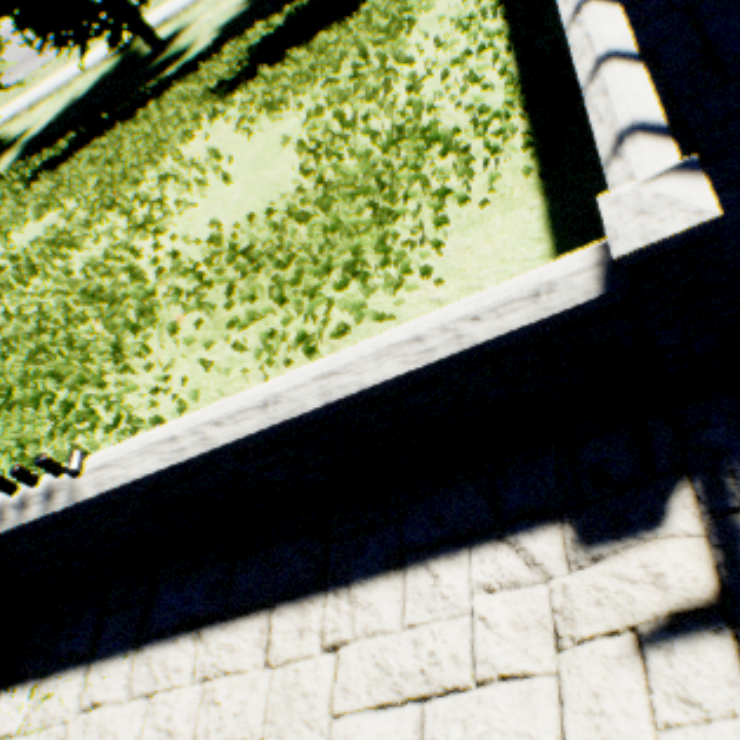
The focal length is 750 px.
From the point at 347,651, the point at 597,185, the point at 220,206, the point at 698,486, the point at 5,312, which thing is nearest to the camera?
the point at 698,486

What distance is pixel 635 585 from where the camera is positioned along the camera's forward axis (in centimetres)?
313

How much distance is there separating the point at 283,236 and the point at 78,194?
5813mm

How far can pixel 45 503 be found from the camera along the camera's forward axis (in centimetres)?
470

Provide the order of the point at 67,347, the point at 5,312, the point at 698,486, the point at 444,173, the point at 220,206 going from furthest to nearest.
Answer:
the point at 5,312 > the point at 220,206 > the point at 67,347 > the point at 444,173 > the point at 698,486

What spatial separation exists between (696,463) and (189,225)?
270 inches

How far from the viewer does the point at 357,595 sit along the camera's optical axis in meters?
4.00

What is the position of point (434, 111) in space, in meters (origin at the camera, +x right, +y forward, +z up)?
(0.68, 7.43, 2.35)

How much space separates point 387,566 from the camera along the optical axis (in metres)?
4.00

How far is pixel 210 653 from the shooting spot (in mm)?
4317

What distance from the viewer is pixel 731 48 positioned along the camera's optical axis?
5.28m

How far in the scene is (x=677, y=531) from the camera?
318 centimetres

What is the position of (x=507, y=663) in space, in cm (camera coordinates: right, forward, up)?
(63, 324, -135)

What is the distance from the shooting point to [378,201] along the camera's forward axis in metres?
6.78

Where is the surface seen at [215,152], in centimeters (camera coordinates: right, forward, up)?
(-178, 1017, 258)

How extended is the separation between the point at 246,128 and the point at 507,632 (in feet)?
27.6

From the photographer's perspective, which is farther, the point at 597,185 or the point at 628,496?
the point at 597,185

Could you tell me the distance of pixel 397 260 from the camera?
5.89 m

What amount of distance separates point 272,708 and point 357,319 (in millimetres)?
2821

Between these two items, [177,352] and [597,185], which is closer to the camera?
[597,185]

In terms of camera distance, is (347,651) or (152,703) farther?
(152,703)

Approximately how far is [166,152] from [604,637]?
9.95 m

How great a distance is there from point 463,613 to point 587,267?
174cm
